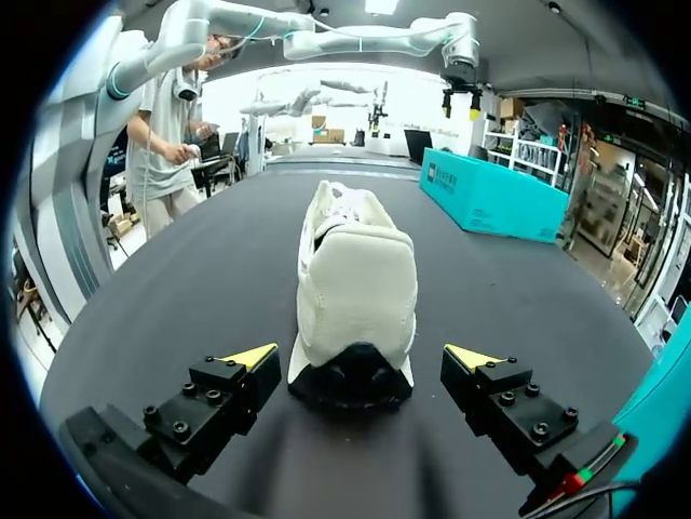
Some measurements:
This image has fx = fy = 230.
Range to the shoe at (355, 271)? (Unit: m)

~0.093 m

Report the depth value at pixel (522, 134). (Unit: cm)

~258.9 cm

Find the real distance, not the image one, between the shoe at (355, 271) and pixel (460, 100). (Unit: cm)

~515.4 cm

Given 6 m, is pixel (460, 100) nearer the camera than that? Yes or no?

yes

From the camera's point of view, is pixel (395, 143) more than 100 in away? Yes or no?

no

